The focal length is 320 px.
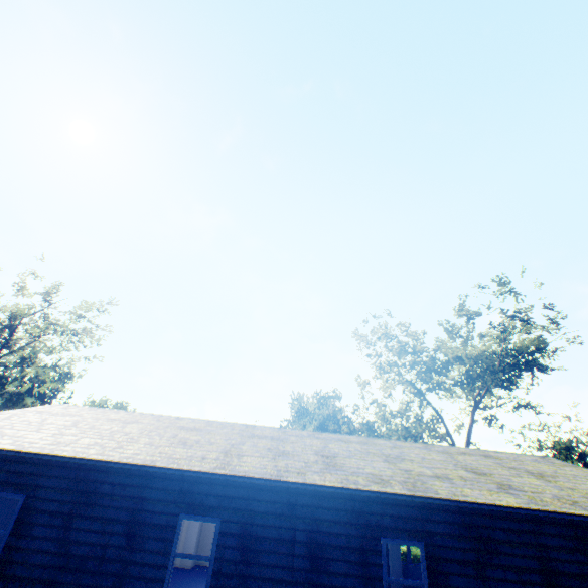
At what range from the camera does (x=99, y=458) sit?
7310 millimetres

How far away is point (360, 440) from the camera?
13.0 m

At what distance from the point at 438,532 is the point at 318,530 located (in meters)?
2.98

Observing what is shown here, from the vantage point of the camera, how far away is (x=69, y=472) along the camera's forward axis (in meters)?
8.23

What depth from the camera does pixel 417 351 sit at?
29.1m

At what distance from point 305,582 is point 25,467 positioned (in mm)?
7695

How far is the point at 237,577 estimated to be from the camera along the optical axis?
24.0 ft

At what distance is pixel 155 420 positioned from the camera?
1253 centimetres

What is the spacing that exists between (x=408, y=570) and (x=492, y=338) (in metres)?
20.9

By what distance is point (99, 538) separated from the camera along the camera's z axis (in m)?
7.53

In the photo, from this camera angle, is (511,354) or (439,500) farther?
(511,354)

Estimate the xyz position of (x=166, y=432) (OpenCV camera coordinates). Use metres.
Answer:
(-4.32, 4.73, 10.68)

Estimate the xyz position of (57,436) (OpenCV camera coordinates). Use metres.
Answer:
(-6.63, 4.03, 8.76)

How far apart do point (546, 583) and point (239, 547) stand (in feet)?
23.8

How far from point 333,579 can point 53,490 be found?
23.9 feet

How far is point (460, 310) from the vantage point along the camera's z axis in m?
27.2

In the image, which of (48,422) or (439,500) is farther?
(48,422)

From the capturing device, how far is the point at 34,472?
8.18 metres

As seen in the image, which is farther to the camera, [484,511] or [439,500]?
[484,511]

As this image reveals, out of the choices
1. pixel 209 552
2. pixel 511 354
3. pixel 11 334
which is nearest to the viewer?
pixel 209 552

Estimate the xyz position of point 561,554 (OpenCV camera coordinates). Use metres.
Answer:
(6.48, 6.37, 7.92)

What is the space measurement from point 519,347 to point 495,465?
65.6 feet

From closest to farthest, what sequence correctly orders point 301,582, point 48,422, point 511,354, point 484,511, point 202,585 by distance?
point 301,582 < point 484,511 < point 48,422 < point 202,585 < point 511,354
